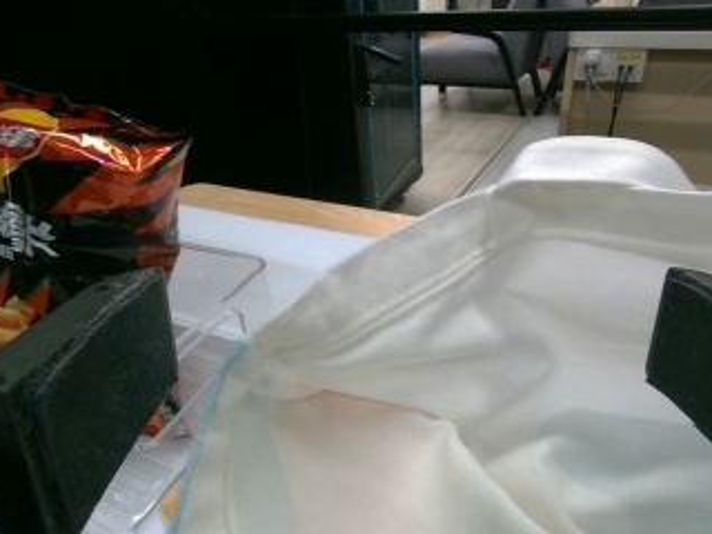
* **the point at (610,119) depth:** 51.4 in.
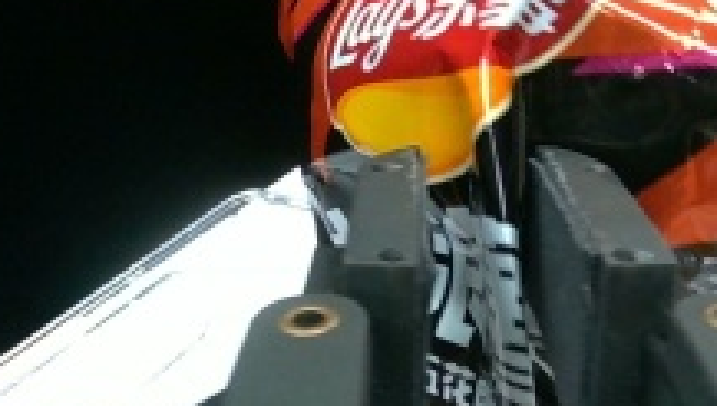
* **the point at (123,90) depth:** 42.4 in.
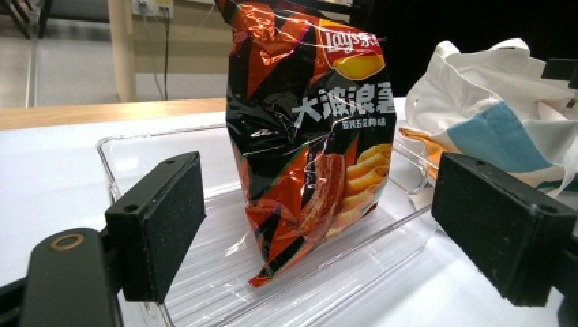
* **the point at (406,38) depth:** 55.3 in.
